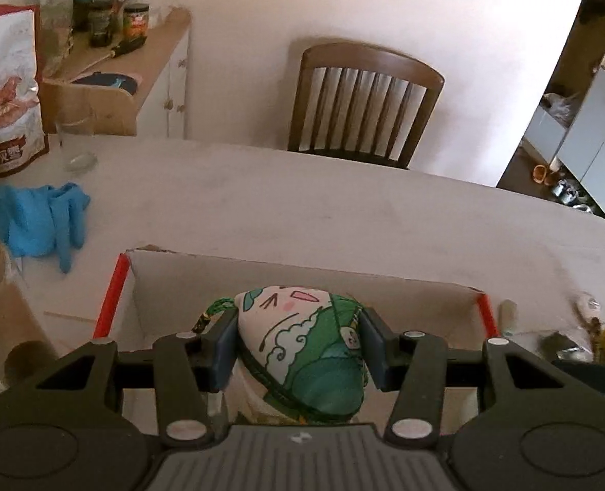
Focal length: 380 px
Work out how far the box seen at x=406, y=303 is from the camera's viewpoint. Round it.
0.29 m

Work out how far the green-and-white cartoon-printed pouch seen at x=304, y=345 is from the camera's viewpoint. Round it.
0.12 m

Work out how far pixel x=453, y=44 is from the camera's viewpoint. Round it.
1.10 m

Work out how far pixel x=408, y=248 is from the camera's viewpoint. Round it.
0.47 m

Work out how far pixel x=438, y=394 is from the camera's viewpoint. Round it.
0.07 m

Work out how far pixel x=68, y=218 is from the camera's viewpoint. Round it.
0.36 m

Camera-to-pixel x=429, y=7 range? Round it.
1.00 m

